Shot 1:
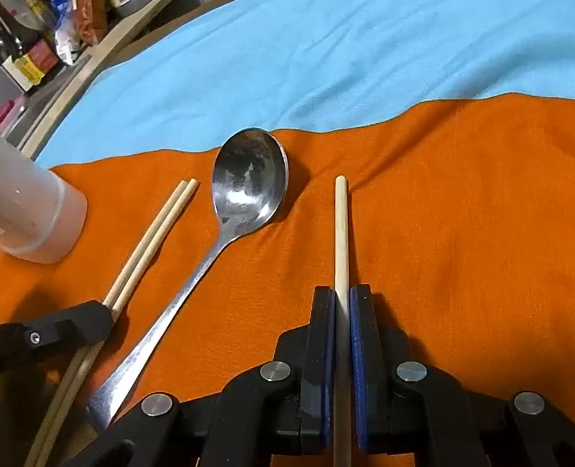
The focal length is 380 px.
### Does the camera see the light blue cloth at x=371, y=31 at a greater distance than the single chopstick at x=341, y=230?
Yes

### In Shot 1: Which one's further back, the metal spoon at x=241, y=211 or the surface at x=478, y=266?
The metal spoon at x=241, y=211

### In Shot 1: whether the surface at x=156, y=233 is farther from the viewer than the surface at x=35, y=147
No

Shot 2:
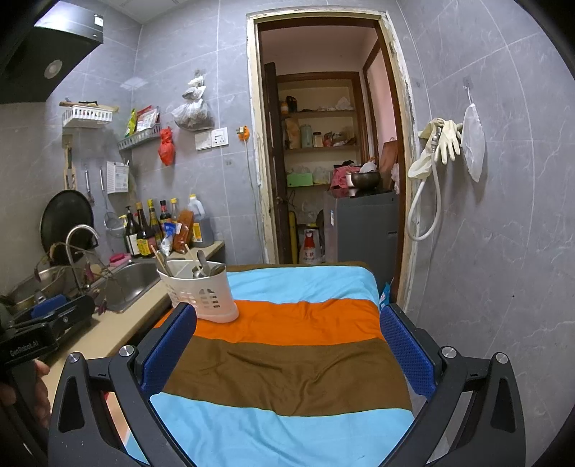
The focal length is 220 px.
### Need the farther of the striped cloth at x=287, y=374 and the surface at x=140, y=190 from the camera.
The surface at x=140, y=190

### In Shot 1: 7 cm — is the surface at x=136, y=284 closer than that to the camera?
No

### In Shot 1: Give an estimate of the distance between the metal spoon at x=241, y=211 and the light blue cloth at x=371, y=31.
~12.1 cm

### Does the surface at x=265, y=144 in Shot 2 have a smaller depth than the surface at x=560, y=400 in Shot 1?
No

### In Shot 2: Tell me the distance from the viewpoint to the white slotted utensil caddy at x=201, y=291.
~43.4 cm

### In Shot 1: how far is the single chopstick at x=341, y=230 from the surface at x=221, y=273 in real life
~5.3 cm

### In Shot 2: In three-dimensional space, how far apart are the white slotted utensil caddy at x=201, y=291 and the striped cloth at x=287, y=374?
~24.4 cm

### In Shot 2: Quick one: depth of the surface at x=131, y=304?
~51.8 cm

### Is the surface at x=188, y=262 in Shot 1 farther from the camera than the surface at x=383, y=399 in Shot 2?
No

